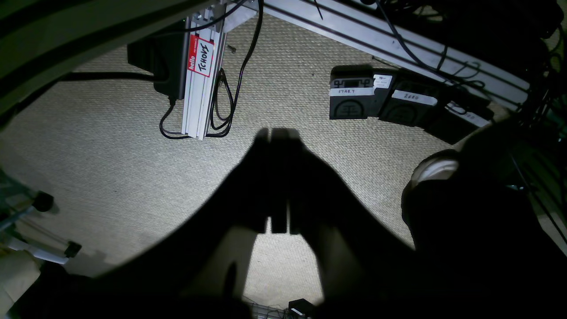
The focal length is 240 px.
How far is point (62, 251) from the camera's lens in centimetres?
131.2

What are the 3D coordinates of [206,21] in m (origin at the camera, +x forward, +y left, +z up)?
(0.437, 0.140, 0.250)

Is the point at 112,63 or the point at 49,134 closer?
the point at 112,63

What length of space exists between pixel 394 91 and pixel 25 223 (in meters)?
1.649

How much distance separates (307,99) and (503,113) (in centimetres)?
45.5

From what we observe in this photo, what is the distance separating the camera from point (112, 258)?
4.304ft

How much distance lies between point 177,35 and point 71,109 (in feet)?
1.617

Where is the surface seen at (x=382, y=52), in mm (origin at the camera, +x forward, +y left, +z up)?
(481, -195, 214)

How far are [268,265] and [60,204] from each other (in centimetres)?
92.5

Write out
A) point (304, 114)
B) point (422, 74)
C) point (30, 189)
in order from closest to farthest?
point (422, 74) → point (304, 114) → point (30, 189)

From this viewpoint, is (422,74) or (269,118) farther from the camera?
(269,118)

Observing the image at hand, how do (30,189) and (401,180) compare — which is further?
(30,189)

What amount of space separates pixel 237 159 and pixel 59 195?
82.1 centimetres

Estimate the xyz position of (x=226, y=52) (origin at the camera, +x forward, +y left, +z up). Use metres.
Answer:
(0.554, 0.131, 0.247)

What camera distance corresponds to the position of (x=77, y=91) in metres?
0.674

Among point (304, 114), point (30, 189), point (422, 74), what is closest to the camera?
point (422, 74)

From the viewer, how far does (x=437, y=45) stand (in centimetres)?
45.8

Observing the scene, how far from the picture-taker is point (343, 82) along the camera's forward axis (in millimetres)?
540

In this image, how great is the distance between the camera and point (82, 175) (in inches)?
35.25

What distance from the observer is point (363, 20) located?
1.464 ft

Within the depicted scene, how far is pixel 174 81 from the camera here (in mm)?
544

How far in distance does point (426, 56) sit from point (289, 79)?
289 mm

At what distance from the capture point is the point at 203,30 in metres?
0.468
